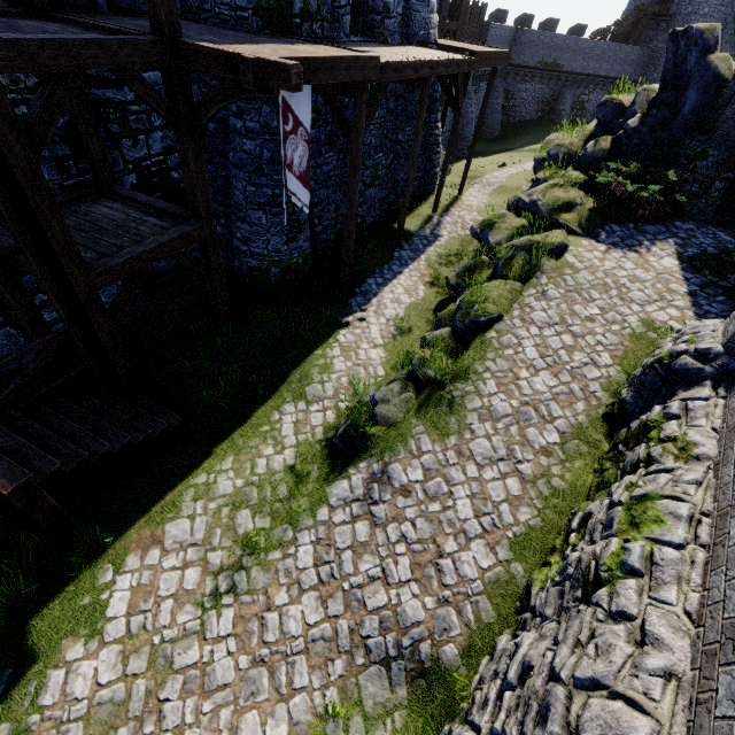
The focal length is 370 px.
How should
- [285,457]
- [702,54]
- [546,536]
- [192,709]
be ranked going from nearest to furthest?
[192,709]
[546,536]
[285,457]
[702,54]

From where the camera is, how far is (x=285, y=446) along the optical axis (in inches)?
307

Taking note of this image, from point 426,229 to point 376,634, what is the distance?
49.1 ft

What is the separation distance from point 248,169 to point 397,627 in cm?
1072

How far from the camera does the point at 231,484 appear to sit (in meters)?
7.02

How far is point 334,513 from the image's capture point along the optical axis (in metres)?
6.45

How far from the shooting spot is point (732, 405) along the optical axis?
500 centimetres

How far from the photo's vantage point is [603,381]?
312 inches

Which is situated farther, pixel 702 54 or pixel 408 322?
pixel 702 54

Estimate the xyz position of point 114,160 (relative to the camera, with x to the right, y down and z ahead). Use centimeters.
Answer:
(-646, -529, 938)

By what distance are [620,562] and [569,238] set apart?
10516 mm

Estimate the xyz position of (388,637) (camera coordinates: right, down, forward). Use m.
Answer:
(0.31, 3.99, 5.43)

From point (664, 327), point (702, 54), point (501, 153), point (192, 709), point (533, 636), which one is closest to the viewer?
point (533, 636)

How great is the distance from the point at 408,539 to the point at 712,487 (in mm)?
4117

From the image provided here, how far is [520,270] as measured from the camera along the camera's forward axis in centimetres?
1005

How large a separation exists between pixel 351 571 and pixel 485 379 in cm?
462

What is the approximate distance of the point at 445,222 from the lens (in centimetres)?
1672

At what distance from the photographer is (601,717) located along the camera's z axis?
2.87 metres

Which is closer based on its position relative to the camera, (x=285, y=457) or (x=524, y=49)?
(x=285, y=457)

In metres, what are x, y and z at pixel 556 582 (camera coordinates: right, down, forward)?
(2.47, 2.82, 4.80)

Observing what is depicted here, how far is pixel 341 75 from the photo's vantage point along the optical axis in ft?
24.5

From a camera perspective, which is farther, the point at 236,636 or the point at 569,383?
the point at 569,383

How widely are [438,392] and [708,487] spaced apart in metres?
4.48
